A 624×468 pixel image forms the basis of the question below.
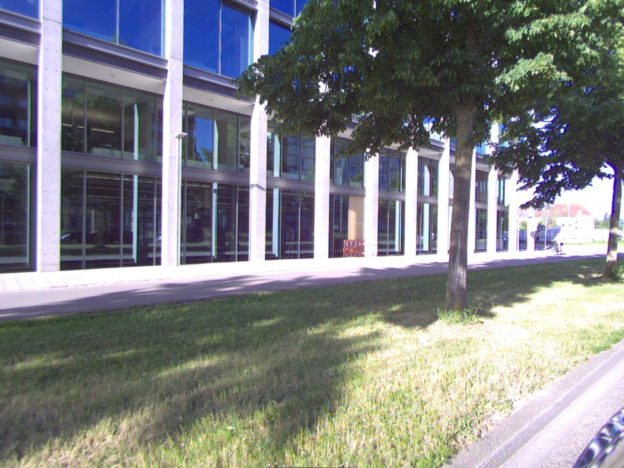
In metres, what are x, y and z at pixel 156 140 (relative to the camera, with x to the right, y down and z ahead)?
(-6.24, -3.63, 15.48)

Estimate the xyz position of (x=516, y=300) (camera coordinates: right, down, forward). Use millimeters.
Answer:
(4269, 1337, 8115)

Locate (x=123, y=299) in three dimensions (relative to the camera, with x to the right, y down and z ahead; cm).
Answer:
(-382, 128, 784)

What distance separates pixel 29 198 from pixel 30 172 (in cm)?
189

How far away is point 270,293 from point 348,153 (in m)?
3.56

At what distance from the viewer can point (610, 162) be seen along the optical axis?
13.4m

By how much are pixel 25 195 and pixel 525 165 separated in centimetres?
1716

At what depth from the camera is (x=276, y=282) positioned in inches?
422

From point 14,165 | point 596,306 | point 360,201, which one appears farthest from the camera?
point 360,201

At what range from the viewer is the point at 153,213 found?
50.3ft

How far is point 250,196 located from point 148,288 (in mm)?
7935

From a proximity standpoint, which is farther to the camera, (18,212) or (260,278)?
(18,212)

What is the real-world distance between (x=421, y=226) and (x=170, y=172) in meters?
18.9

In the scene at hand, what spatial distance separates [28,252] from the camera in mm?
12891

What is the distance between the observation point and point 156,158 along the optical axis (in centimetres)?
1556

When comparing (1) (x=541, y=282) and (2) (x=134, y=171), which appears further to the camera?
(2) (x=134, y=171)

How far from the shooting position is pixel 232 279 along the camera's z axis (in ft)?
35.9

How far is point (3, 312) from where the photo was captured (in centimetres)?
663

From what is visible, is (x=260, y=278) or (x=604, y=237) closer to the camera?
(x=260, y=278)

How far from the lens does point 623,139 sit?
42.1 ft

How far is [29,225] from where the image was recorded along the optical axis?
14069mm

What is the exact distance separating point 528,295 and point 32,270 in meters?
13.5

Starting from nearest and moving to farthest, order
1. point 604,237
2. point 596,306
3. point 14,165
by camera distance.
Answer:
point 596,306 < point 14,165 < point 604,237
